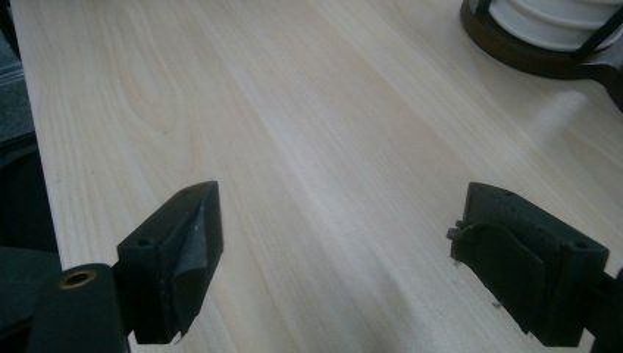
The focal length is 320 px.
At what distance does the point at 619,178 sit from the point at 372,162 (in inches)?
5.03

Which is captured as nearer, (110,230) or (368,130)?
(110,230)

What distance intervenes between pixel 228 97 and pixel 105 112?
6.9cm

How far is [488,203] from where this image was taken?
0.086 m

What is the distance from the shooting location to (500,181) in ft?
0.533

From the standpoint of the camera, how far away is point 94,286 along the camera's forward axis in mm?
59

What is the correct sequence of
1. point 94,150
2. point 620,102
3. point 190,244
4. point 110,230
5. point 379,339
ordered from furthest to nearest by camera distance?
point 620,102, point 94,150, point 110,230, point 379,339, point 190,244

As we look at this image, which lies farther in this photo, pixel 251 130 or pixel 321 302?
pixel 251 130

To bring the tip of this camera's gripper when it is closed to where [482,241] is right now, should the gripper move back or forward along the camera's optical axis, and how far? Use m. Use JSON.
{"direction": "back", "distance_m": 0.026}

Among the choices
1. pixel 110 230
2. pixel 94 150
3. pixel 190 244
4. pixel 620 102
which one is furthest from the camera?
pixel 620 102

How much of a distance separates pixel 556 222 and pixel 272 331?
0.102 m

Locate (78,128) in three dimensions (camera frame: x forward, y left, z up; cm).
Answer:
(17.4, 12.7, 2.6)

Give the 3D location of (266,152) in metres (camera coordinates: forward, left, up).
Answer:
(0.169, 0.023, 0.013)

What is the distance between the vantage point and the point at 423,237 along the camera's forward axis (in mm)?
147

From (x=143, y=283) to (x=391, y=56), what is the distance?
0.645 feet

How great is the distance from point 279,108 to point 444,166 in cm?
9.6

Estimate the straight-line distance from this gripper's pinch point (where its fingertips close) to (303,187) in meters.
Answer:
0.048

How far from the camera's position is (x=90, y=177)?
15.9cm

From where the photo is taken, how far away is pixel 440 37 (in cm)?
22.0

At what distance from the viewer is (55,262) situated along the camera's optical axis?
0.222 metres

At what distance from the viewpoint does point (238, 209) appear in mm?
152

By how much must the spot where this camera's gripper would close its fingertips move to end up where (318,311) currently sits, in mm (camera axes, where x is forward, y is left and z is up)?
(18, 6, -48)

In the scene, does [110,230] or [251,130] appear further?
[251,130]

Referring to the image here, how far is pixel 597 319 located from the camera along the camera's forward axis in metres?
0.062

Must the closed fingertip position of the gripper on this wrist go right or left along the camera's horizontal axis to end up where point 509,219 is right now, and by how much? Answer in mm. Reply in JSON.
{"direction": "right", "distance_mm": 40}

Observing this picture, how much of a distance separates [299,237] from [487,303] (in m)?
0.084

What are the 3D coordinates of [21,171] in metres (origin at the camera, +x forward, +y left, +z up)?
(0.275, 0.251, 0.004)
